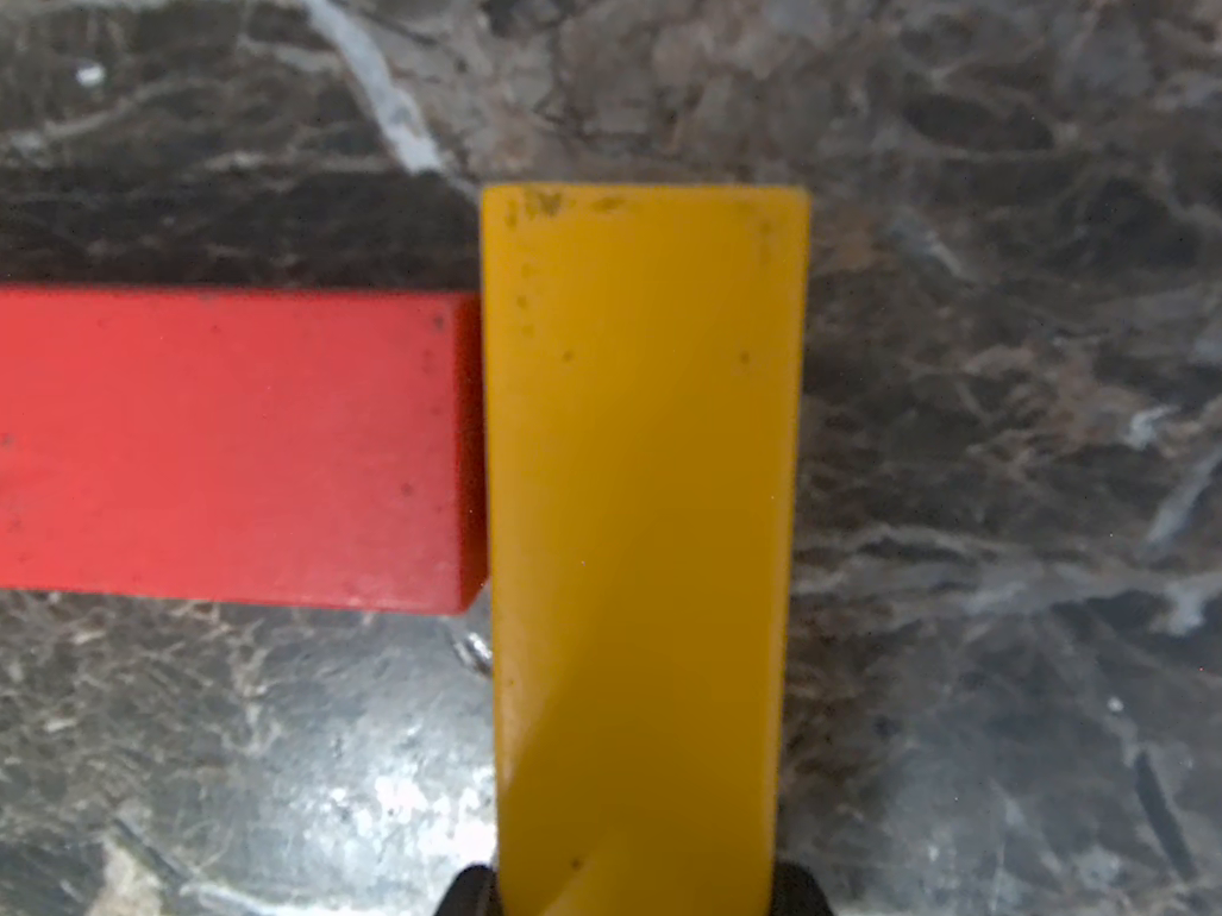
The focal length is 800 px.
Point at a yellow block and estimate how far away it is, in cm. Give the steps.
Pixel: (639, 282)
Opposite edges: (494, 641), (783, 641)
Apparent size = 783 - 494 = 289 px
Real size ≈ 2.8 cm
Depth = focal length × real size / apparent size = 800 × 2.8 / 289 = 7.8 cm
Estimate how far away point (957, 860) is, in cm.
9.7
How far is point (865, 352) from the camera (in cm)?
8.6
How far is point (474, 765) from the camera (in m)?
0.101
